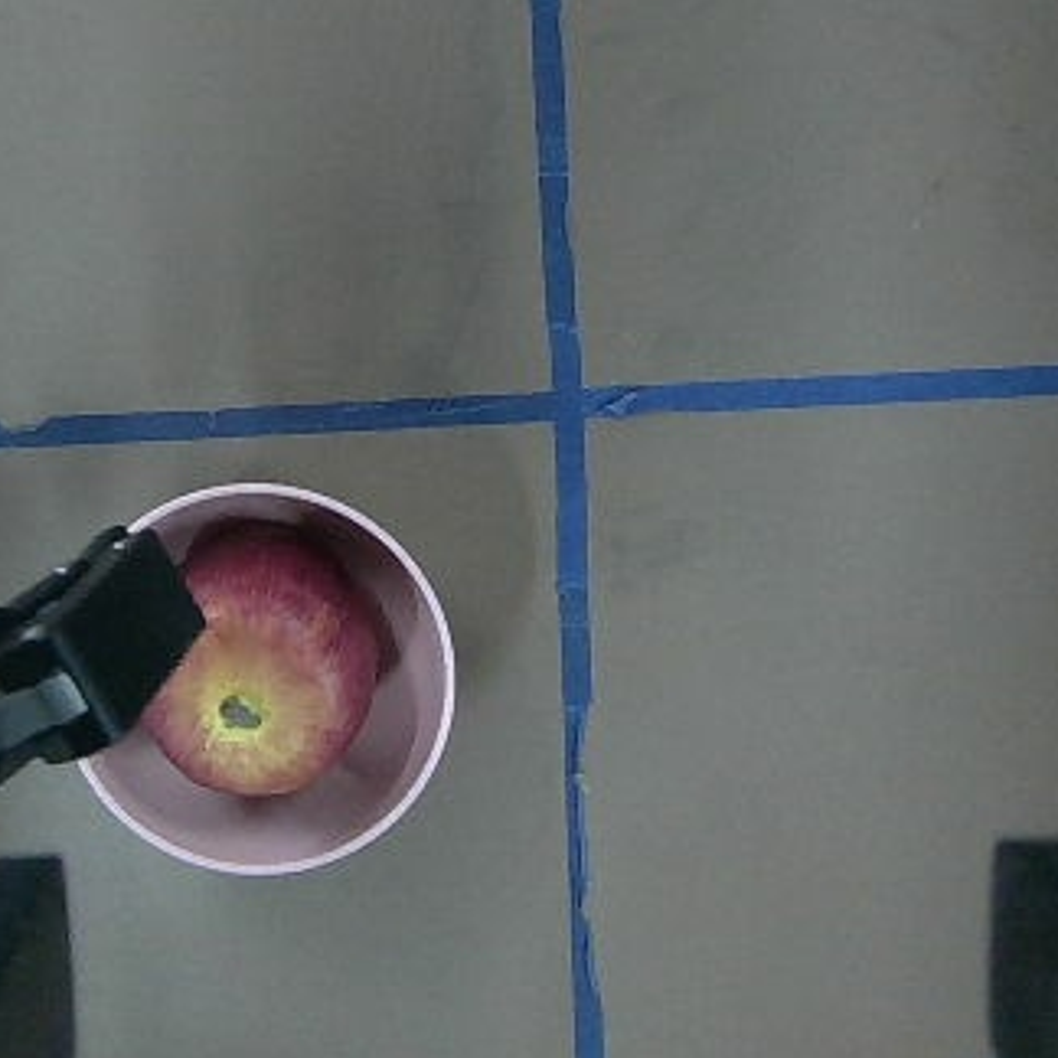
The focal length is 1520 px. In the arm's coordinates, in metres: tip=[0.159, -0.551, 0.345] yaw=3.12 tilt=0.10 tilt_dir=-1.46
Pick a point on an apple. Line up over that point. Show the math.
Apple: pixel (259, 710)
Going straight down, the gripper lands at: (470, 507)
Error right in the image ≈ -0.063 m
Error up in the image ≈ -0.049 m
Image right, in the arm's axes = (cos(yaw), sin(yaw)) = (cos(3.12), sin(3.12)) = (-1.000, 0.022)
Image up, in the arm's axes = (-sin(yaw), cos(yaw)) = (-0.022, -1.000)
Move = error right × image right + error up × image up = -0.063 × (-1.000, 0.022) + (-0.049) × (-0.022, -1.000) = (0.064, 0.048) m
Goal = tip + move = (0.159, -0.551) + (0.064, 0.048) = (0.223, -0.503) m
Length of the move = √(0.064² + 0.048²) = 0.080 m
Lined up before moving (within 0.02 m)? 0.080 ≥ 0.02, so no
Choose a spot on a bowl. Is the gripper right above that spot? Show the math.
Bowl: pixel (253, 837)
Going straight down, the gripper lands at: (470, 507)
Error right in the image ≈ -0.070 m
Error up in the image ≈ -0.097 m
Image right, in the arm's axes = (cos(yaw), sin(yaw)) = (cos(3.12), sin(3.12)) = (-1.000, 0.022)
Image up, in the arm's axes = (-sin(yaw), cos(yaw)) = (-0.022, -1.000)
Move = error right × image right + error up × image up = -0.070 × (-1.000, 0.022) + (-0.097) × (-0.022, -1.000) = (0.072, 0.095) m
Goal = tip + move = (0.159, -0.551) + (0.072, 0.095) = (0.231, -0.456) m
Length of the move = √(0.072² + 0.095²) = 0.119 m
Lined up (within 0.02 m)? 0.119 ≥ 0.02, so no
